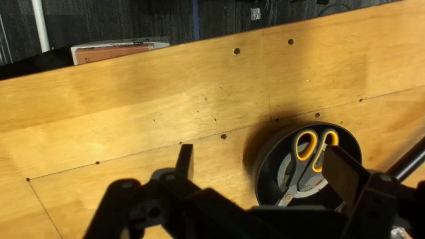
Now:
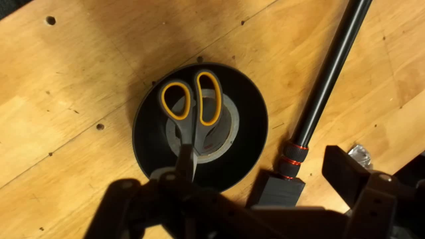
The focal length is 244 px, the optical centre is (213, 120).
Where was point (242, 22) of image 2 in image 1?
[360, 99]
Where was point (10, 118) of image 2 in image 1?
[171, 107]
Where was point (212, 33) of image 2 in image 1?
[336, 99]
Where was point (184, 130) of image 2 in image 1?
[298, 169]
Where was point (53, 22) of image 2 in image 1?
[237, 53]
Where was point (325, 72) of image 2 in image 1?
[406, 161]
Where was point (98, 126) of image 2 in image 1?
[222, 136]
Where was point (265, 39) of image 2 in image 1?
[370, 118]
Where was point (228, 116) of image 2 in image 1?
hidden
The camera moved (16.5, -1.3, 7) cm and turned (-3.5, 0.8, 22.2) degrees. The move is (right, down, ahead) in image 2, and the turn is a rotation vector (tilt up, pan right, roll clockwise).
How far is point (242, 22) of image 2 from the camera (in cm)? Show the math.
Same point in image 1: (360, 99)
Lens distortion: small
Corrected for the turn = (360, 99) rotated by (3.5, -0.8, -22.2) degrees = (336, 31)
Parallax in x = 336 - 242 = 94 px
Pixels from centre = 336 - 213 = 123 px
Depth = (focal length · move right - pixels from centre · move ahead) / parallax = (244 · 16.5 - 123 · 7) / 94 = (4026 - 861) / 94 = 3165 / 94 = 33.7 cm
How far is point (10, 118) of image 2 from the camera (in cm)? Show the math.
Same point in image 1: (171, 107)
Lens distortion: small
Corrected for the turn = (171, 107) rotated by (3.5, -0.8, -22.2) degrees = (163, 110)
Parallax in x = 163 - 10 = 153 px
Pixels from centre = 163 - 213 = -50 px
Depth = (focal length · move right - pixels from centre · move ahead) / parallax = (244 · 16.5 - (-50) · 7) / 153 = (4026 - (-350)) / 153 = 4376 / 153 = 28.6 cm
